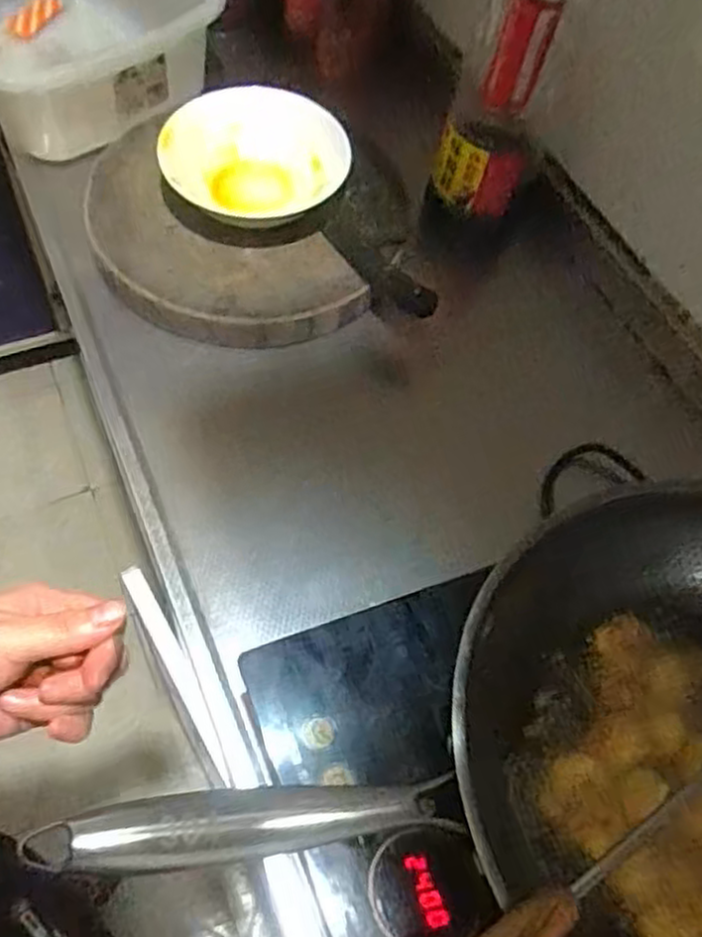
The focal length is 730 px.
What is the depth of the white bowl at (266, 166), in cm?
75.9
